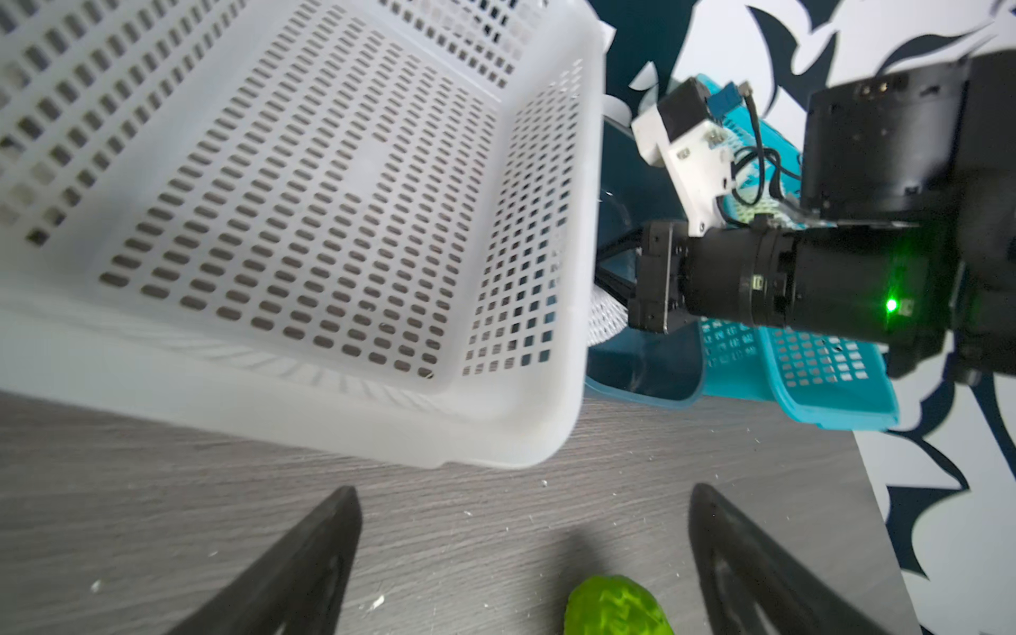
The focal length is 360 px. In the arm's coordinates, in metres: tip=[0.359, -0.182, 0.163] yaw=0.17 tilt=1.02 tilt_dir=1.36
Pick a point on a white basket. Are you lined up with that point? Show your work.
White basket: at (298, 186)
Spot straight below the gripper: (389, 494)
Offset right in the picture ~ -0.086 m
Offset up in the picture ~ 0.170 m
Picture right, in the arm's axes = (cos(yaw), sin(yaw)) = (cos(0.17), sin(0.17)) = (0.986, 0.169)
Picture up, in the arm's axes = (-sin(yaw), cos(yaw)) = (-0.169, 0.986)
Move = offset right * picture right + offset up * picture up = -0.086 * (0.986, 0.169) + 0.170 * (-0.169, 0.986) = (-0.114, 0.153) m
Goal = tip + move = (0.359, -0.182) + (-0.114, 0.153) = (0.245, -0.029) m
Distance to move = sqrt((-0.114)**2 + 0.153**2) = 0.191 m
Lined up (within 0.02 m)? 0.191 >= 0.02, so no
